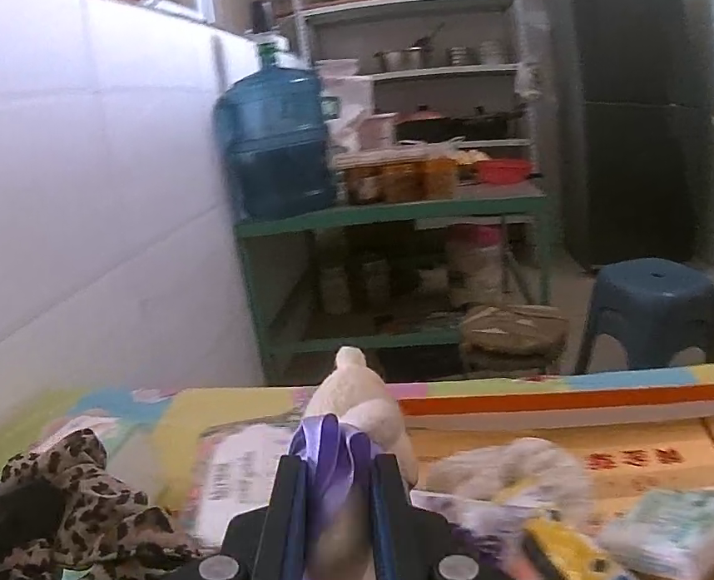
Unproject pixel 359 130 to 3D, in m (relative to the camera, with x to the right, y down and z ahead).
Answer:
(0.009, -0.545, 1.684)

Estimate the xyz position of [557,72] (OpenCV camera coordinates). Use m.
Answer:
(0.977, -1.072, 2.198)

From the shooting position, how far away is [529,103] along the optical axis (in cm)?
208.4

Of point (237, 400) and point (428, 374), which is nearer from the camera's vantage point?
point (237, 400)

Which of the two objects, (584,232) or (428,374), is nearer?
(428,374)

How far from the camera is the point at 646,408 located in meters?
0.350

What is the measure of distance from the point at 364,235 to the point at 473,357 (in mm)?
1157

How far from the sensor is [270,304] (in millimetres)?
1565

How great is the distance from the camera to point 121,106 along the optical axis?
2.719 feet

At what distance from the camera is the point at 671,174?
1972mm

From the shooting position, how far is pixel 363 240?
7.009ft

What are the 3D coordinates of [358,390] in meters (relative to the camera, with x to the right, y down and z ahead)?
(0.000, 0.033, 0.167)

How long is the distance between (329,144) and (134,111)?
1.900 ft

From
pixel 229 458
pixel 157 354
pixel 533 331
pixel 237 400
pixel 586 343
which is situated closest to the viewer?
pixel 229 458

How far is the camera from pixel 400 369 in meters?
1.565

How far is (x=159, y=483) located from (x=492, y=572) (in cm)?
34.2

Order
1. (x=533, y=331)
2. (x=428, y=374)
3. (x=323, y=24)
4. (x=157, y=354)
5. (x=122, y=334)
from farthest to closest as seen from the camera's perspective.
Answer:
(x=323, y=24)
(x=428, y=374)
(x=533, y=331)
(x=157, y=354)
(x=122, y=334)

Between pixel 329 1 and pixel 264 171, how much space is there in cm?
128.3

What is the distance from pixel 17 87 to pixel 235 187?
2.699 feet

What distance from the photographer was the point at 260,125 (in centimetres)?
129.7

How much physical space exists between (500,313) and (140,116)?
0.889 m

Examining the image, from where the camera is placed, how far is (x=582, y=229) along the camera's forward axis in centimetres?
218.3

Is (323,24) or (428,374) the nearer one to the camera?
(428,374)
